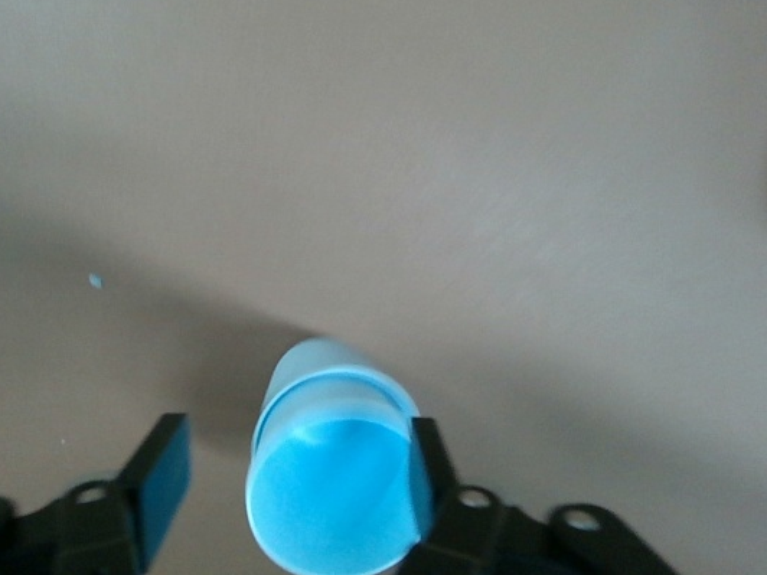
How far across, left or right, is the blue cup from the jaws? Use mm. right 9
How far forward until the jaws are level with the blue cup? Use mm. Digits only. 67
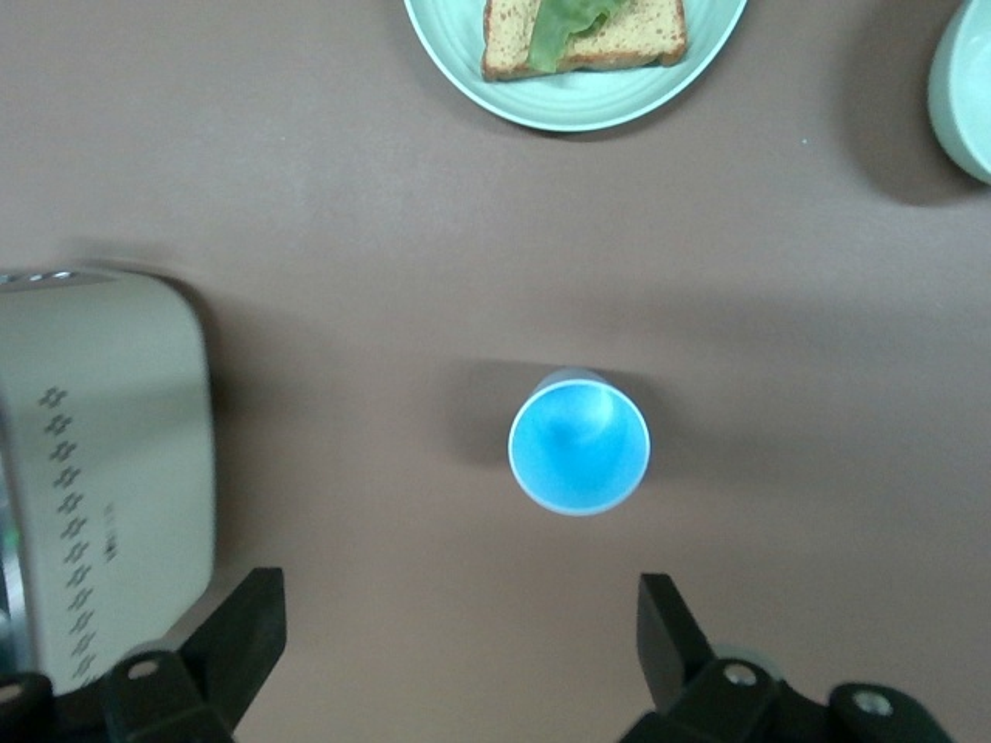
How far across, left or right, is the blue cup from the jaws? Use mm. right 64
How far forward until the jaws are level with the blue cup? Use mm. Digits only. 246
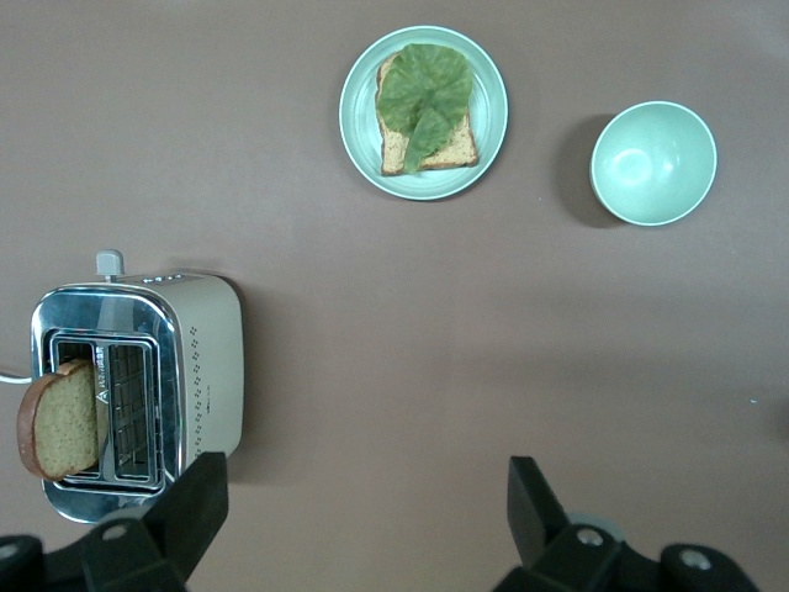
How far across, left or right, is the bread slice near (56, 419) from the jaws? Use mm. left 305
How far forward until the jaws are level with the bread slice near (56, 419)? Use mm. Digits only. 265
